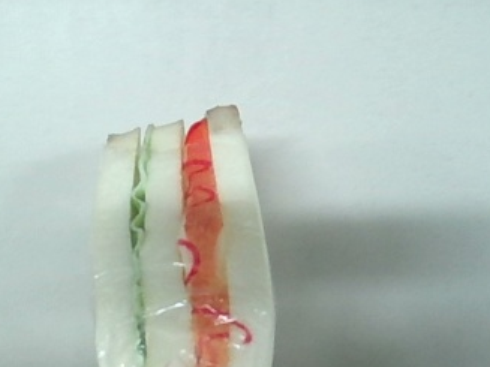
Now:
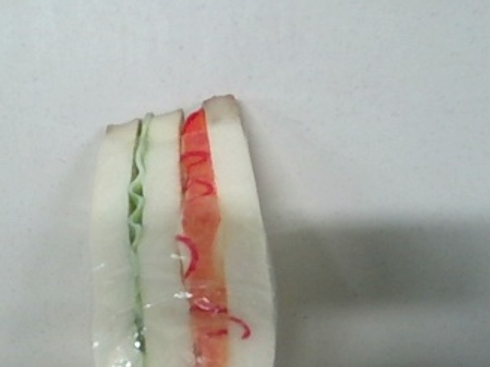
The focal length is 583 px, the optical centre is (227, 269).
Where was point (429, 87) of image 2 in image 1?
[363, 95]
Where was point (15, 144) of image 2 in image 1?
[35, 139]
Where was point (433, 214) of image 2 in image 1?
[368, 194]
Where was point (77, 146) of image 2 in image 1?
[86, 140]
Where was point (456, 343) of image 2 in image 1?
[387, 296]
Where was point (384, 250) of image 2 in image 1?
[330, 223]
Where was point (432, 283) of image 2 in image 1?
[368, 248]
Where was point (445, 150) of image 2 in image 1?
[376, 144]
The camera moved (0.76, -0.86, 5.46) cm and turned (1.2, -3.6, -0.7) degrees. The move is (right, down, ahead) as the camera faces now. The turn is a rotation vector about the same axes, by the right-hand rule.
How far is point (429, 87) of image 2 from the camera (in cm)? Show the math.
In image 1: (363, 95)
Lens distortion: small
Without the rotation = (363, 95) rotated by (-1.2, 3.6, 0.7) degrees = (403, 107)
Disparity in x = 403 − 429 = -26 px
Pixels from centre = 403 − 227 = 176 px
Depth = (focal length × move right − pixels from centre × move ahead) ÷ disparity = (583 × 0.76 − 176 × 5.46) ÷ (-26) = (443.08 − 960.96) ÷ (-26) = -517.88 ÷ (-26) = 19.9 cm
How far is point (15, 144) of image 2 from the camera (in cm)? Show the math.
In image 1: (35, 139)
Lens distortion: small
Without the rotation = (35, 139) rotated by (-1.2, 3.6, 0.7) degrees = (77, 152)
Disparity in x = 77 − 15 = 62 px
Pixels from centre = 77 − 227 = -150 px
Depth = (focal length × move right − pixels from centre × move ahead) ÷ disparity = (583 × 0.76 − (-150) × 5.46) ÷ 62 = (443.08 − (-819)) ÷ 62 = 1262.08 ÷ 62 = 20.4 cm
